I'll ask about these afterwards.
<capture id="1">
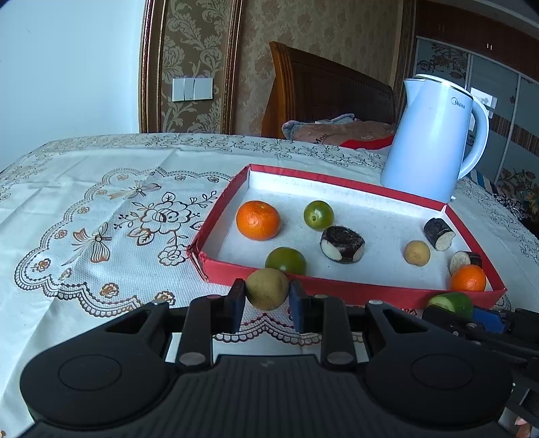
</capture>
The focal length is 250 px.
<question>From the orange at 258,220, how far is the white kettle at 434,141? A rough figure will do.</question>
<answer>327 mm or so.</answer>
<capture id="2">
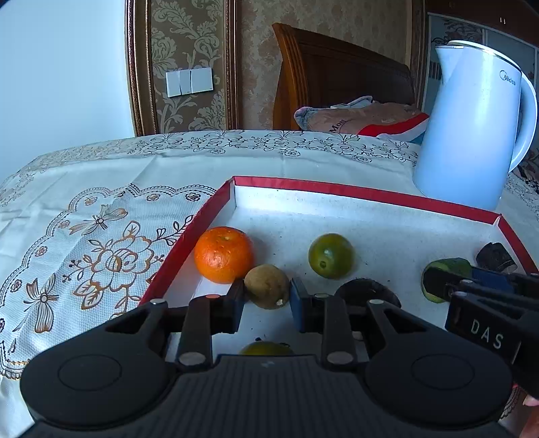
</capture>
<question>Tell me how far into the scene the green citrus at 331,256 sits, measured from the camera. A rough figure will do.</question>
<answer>The green citrus at 331,256 sits about 167 mm away.</answer>
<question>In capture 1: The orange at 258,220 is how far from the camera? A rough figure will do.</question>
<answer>236 mm.</answer>
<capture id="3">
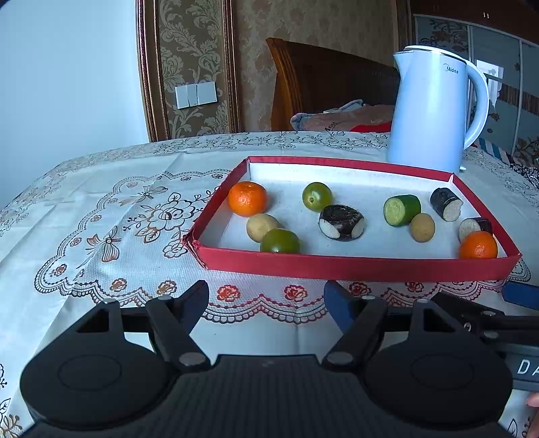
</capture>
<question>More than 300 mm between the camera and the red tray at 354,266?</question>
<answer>No</answer>
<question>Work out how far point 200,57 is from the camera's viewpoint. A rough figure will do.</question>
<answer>I'd say 794 mm.</answer>
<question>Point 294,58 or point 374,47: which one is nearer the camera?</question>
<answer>Point 294,58, I think.</answer>
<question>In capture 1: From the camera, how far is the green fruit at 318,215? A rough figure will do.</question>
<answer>Depth: 264 mm.</answer>
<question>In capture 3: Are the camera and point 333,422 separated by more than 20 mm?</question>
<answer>Yes</answer>
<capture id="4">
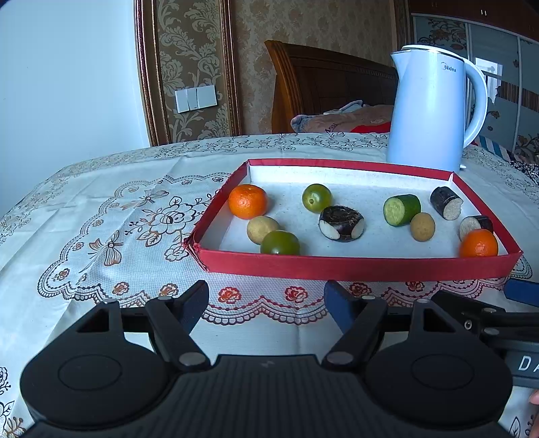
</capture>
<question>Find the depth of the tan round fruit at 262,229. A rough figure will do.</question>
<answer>It's about 227 mm away.</answer>
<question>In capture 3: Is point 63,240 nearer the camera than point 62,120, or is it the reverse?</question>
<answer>Point 63,240, it seems.</answer>
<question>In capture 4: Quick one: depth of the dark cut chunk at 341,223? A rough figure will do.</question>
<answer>That's 224 mm.</answer>
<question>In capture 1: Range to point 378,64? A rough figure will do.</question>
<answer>The depth is 1817 mm.</answer>
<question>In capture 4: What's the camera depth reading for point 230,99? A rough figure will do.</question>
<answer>Around 965 mm.</answer>
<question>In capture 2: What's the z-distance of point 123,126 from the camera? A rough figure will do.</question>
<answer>Depth: 682 mm.</answer>
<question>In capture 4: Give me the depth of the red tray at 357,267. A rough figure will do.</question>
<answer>The camera is 180 mm from the red tray at 357,267.</answer>
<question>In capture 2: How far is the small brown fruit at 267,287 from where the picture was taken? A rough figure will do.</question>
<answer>Roughly 138 mm from the viewpoint.</answer>
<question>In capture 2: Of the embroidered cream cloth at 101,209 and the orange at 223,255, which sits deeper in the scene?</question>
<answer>The embroidered cream cloth, it's more distant.</answer>
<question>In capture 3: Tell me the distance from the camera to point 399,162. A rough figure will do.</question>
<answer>Around 383 mm.</answer>
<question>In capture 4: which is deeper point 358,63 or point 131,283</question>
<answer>The farther one is point 358,63.</answer>
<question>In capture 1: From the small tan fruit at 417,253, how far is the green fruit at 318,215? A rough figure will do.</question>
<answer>Roughly 114 mm in a straight line.</answer>
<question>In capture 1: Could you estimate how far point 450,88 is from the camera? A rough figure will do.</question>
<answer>That's 277 mm.</answer>
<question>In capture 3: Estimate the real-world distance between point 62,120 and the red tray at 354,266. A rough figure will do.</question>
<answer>Just about 999 mm.</answer>
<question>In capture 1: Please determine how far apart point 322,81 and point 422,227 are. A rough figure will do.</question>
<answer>1239 mm or so.</answer>
